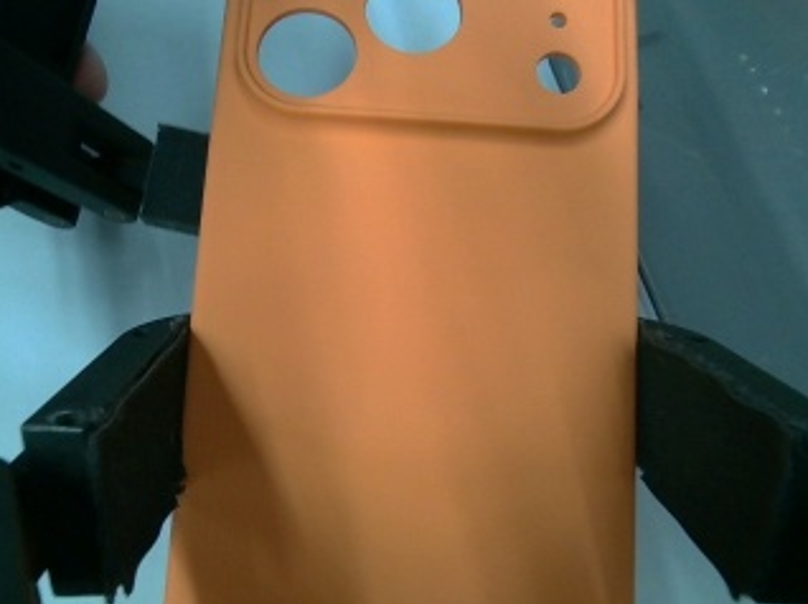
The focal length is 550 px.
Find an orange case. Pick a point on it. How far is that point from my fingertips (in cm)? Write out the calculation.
Where the fingertips would meet: at (396, 336), depth: about 11.2 cm
Orange case: at (410, 407), depth: about 8.0 cm
Forward = object depth - fingertip depth = 8.0 - 11.2 = -3.2 cm
Right of the fingertips: about 0.0 cm
Down from the fingertips: about 0.8 cm
Straight-line distance = sqrt(forward^2 + right^2 + down^2) = sqrt((-3.2)^2 + 0.0^2 + 0.8^2) = 3.3 cm
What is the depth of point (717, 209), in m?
0.154
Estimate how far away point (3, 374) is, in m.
0.160
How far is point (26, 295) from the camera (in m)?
0.164
